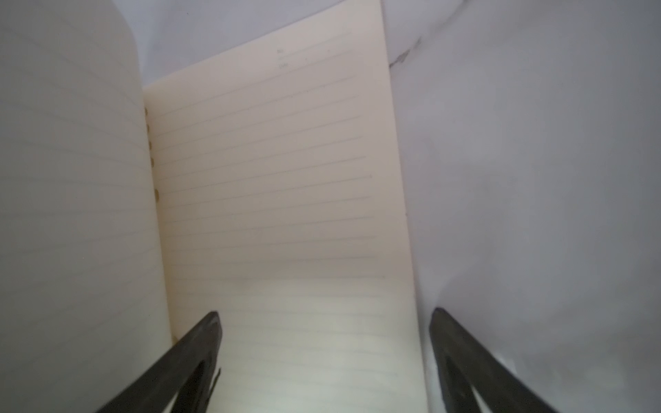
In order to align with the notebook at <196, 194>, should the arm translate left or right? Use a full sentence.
Measured against the claw, the notebook at <196, 194> lies left.
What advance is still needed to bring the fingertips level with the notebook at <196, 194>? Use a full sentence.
The forward offset of the notebook at <196, 194> from the gripper's fingertips along the gripper's pointing direction is 0.049m.
